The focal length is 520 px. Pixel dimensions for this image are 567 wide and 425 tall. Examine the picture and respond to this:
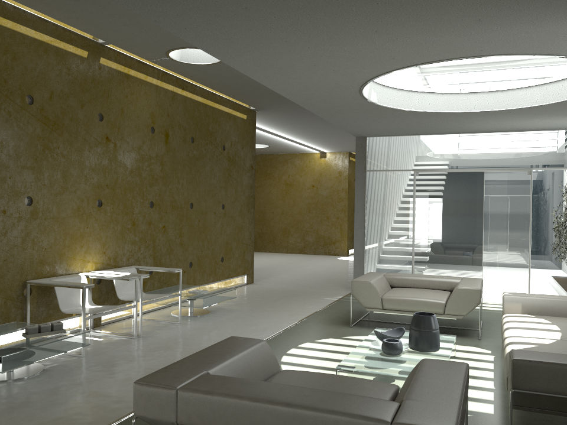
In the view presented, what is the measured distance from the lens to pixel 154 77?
707 centimetres

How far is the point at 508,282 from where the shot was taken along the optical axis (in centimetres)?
814

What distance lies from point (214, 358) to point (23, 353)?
199 cm

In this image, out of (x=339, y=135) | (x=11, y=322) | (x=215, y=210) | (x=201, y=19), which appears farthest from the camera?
(x=339, y=135)

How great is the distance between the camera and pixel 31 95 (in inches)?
205

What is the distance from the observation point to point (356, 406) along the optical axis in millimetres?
2170

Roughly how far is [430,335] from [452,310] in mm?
1543

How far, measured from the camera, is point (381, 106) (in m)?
6.43

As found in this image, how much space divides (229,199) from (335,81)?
4.28 metres

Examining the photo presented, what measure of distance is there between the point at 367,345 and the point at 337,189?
12143 millimetres

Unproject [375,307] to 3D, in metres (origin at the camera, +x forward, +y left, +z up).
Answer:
(6.19, -1.09, -1.13)

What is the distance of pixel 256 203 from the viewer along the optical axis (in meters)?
17.7

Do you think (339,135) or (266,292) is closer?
(266,292)

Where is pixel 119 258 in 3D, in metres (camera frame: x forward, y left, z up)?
(6.46, 2.02, -0.57)

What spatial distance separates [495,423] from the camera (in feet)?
11.4

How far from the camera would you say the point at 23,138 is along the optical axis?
16.9ft

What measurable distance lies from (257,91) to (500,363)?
5.47 metres

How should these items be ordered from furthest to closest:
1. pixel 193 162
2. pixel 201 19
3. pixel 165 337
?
pixel 193 162
pixel 165 337
pixel 201 19

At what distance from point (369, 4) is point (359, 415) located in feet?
8.06

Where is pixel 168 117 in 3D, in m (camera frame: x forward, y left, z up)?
(7.40, 1.61, 1.33)

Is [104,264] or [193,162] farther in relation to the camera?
[193,162]

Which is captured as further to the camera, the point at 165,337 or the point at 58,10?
the point at 165,337

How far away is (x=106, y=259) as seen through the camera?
6256mm
